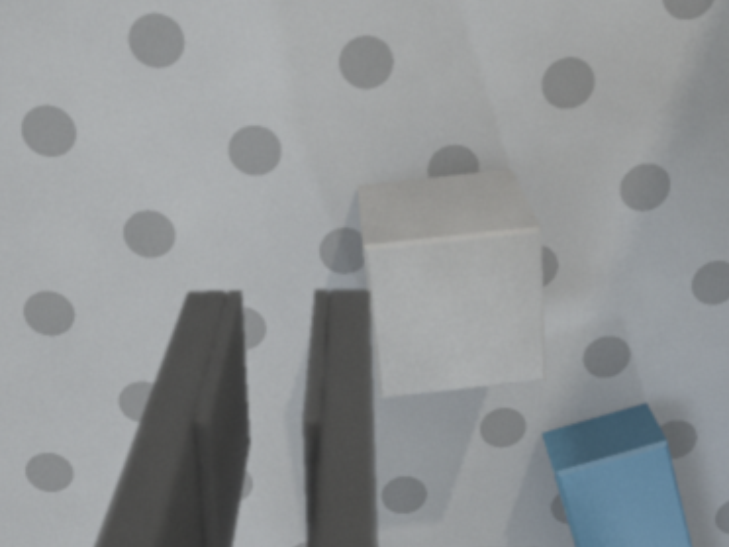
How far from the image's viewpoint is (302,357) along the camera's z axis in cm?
22.2

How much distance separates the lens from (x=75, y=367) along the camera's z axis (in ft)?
0.725

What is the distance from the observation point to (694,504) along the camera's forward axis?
0.798ft

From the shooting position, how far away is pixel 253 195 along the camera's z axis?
206 mm

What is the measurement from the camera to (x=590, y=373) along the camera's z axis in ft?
0.744

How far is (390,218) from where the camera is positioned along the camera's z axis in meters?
0.187

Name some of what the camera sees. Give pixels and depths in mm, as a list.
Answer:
- block [453, 283]: 181 mm
